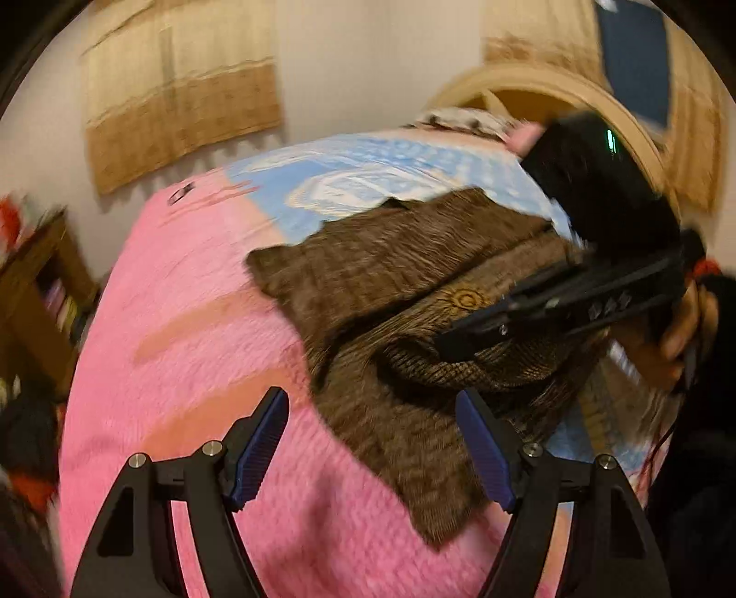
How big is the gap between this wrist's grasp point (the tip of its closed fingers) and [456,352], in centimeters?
5.8

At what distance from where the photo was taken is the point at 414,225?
1.161 feet

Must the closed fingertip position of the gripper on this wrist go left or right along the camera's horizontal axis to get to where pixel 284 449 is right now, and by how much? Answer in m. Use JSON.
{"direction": "left", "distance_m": 0.052}

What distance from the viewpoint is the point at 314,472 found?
14.3 cm

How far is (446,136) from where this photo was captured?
110.6 cm

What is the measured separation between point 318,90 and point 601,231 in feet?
7.598

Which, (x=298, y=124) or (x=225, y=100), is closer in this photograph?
(x=225, y=100)

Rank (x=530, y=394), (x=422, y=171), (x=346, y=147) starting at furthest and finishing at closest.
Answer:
1. (x=346, y=147)
2. (x=422, y=171)
3. (x=530, y=394)

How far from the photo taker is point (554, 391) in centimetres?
17.4

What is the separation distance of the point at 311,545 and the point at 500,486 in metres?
0.109

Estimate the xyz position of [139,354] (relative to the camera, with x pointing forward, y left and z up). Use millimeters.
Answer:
(205, 225, -37)

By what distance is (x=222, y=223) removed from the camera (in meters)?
0.419

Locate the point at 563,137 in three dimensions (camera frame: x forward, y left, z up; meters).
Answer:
(0.091, -0.093, 0.086)

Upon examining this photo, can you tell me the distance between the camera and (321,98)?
1672mm

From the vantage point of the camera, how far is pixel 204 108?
1.226 meters

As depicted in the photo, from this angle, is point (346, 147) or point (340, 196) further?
point (346, 147)

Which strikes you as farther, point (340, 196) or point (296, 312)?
point (340, 196)

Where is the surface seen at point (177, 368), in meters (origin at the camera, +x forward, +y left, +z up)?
(0.195, 0.163, -0.043)

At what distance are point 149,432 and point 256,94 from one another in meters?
2.129

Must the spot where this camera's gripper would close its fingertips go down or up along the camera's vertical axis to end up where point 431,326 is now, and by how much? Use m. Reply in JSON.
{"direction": "up", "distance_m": 0.027}

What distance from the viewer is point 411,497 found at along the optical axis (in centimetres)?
13.0

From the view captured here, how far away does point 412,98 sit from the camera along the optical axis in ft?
5.507

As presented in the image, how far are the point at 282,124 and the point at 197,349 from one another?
212.5 centimetres

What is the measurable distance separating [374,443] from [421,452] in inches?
1.11

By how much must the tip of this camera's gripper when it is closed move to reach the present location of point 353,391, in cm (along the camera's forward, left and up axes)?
(5.2, 1.1, -1.5)

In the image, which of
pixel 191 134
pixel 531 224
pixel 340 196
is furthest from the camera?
pixel 191 134

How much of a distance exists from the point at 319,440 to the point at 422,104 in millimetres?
2262
